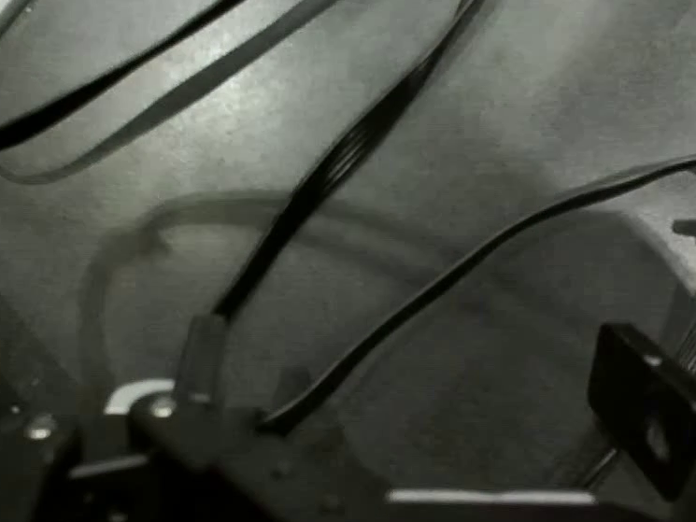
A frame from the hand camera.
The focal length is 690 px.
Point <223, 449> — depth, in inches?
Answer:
3.8 inches
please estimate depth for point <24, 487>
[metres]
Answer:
0.090 metres
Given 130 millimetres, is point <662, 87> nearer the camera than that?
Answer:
no
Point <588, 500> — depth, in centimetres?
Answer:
10.0 centimetres
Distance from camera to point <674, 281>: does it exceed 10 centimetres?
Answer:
yes
